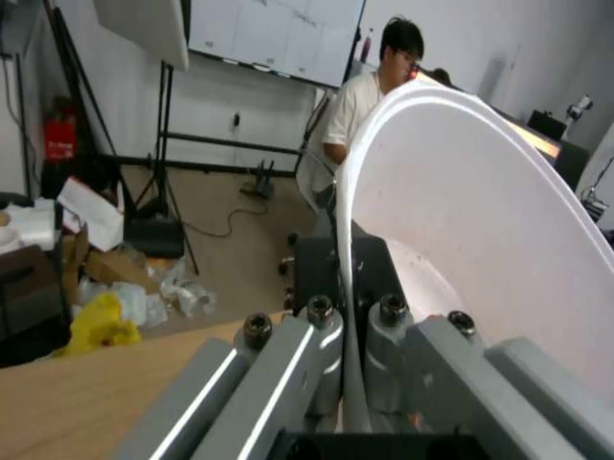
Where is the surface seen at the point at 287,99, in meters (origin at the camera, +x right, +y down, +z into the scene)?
(-0.180, -0.938, 2.981)

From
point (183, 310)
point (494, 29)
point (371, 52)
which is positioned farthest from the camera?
point (494, 29)

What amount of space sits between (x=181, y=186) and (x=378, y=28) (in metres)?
2.176

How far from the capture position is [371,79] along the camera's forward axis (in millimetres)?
1874

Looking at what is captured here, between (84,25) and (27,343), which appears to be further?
(84,25)

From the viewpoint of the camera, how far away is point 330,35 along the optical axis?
9.046 ft

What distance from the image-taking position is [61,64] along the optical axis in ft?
6.663

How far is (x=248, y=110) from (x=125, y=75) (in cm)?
98.5

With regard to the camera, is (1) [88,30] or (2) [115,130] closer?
(1) [88,30]

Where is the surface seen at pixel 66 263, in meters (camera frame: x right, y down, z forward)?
(-1.051, 0.113, 1.346)

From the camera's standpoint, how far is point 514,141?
0.215 metres

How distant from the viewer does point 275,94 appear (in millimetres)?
2900

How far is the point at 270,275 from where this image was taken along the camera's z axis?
224.8cm

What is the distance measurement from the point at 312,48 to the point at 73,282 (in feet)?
7.234

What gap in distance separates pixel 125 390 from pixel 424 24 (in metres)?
3.694

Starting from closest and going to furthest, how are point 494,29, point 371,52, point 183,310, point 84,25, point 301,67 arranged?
point 183,310, point 84,25, point 301,67, point 371,52, point 494,29

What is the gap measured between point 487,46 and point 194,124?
3.686 metres

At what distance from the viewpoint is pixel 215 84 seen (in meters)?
2.594

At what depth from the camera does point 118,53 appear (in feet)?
7.191

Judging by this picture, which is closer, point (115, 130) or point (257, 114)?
point (115, 130)

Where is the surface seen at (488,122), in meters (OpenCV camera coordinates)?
(0.124, -0.055, 0.210)

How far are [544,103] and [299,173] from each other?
17.461ft

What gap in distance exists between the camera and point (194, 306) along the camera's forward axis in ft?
5.585
